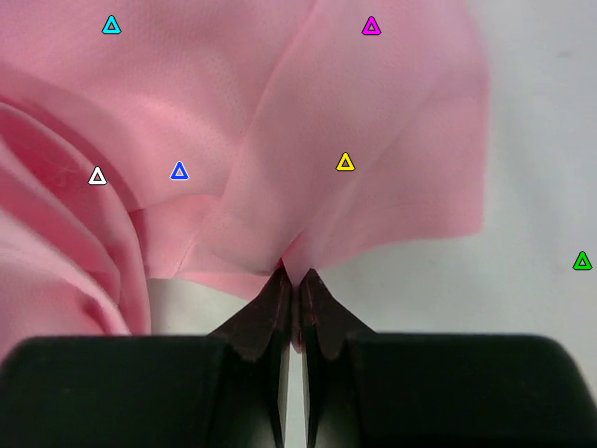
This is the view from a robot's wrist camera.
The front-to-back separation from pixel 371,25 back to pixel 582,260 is 5.8 cm.
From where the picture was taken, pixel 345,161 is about 12.7 cm away.
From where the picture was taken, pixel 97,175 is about 12.3 cm away.
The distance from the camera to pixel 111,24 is 9.6 cm.
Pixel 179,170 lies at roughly 12.9 cm from the camera.
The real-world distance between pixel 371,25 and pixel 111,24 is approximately 7.3 cm.
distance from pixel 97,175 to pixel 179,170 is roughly 2.7 cm
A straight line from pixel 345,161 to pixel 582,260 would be 12.8 cm long.
